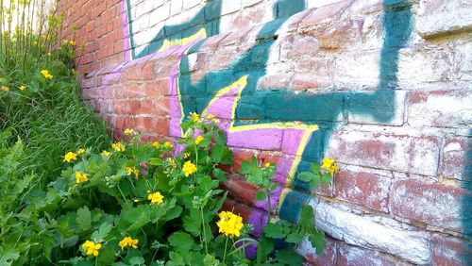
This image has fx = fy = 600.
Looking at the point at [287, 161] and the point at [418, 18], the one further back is the point at [287, 161].
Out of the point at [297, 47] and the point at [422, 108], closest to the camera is the point at [422, 108].
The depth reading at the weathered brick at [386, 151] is 46 inches.
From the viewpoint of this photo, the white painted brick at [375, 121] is 47 inches away.
